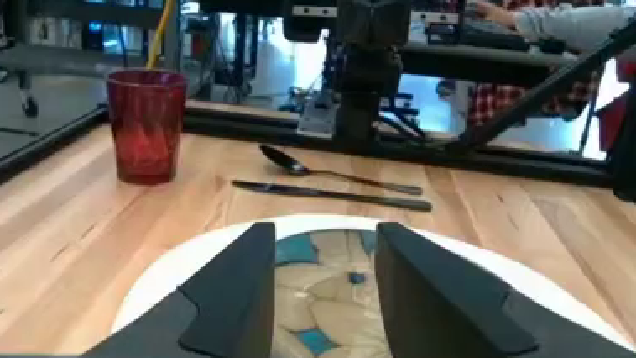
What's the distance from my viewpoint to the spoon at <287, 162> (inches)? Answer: about 25.6 in
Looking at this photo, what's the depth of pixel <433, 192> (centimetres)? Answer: about 63.8 cm
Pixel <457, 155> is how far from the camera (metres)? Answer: about 0.748 m
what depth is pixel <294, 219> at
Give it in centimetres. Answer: about 51.9 cm
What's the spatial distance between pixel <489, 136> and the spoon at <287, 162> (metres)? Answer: about 0.295 m
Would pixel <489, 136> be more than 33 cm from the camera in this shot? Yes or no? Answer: yes
